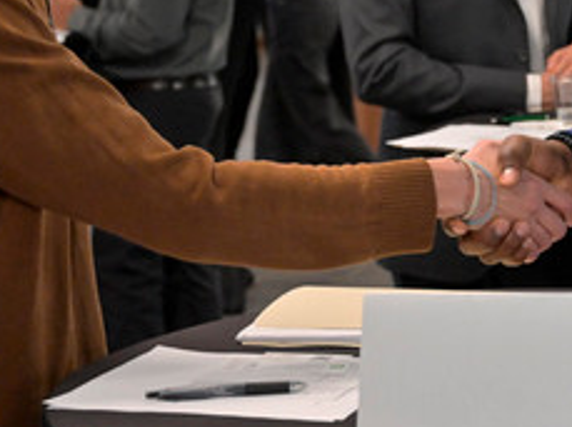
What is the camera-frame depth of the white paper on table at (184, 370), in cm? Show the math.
Edge pixels: (48, 399), (356, 411)
Real span parallel to the image plane ≈ 30.4 cm
Apparent span = √((356 − 48)² + (411 − 399)²) = 308 px
Focal length ≈ 1810 px
Distance = focal length × real span ÷ apparent span = 1810 × 30.4 ÷ 308 = 178.6 cm
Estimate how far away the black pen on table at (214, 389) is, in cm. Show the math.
Edge pixels: (144, 395), (303, 385)
Real span parallel to the image plane ≈ 15.3 cm
Apparent span = √((303 − 144)² + (395 − 385)²) = 159 px
Distance = focal length × real span ÷ apparent span = 1810 × 15.3 ÷ 159 = 174.2 cm
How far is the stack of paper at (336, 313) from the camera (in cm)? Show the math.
Edge pixels: (236, 340), (415, 290)
Real span parallel to the image plane ≈ 20.4 cm
Apparent span = √((415 − 236)² + (340 − 290)²) = 186 px
Distance = focal length × real span ÷ apparent span = 1810 × 20.4 ÷ 186 = 198.5 cm
